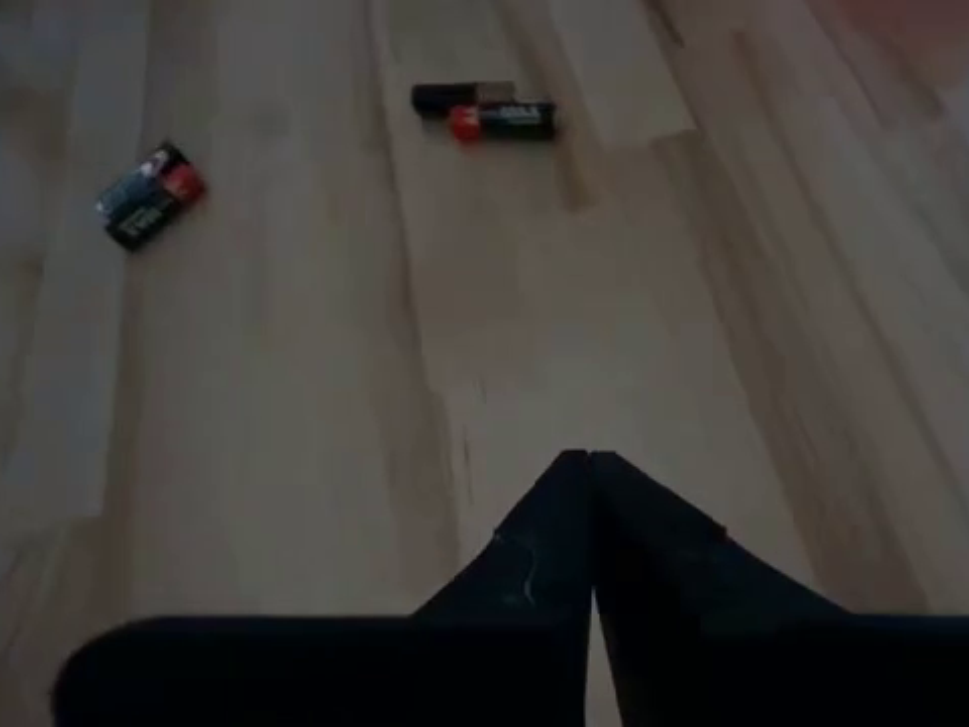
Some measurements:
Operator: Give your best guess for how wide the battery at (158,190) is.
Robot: 3.1 centimetres.
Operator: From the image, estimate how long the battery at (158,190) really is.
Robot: 5.0 centimetres.
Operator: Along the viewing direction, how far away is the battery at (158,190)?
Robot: 31.2 centimetres.
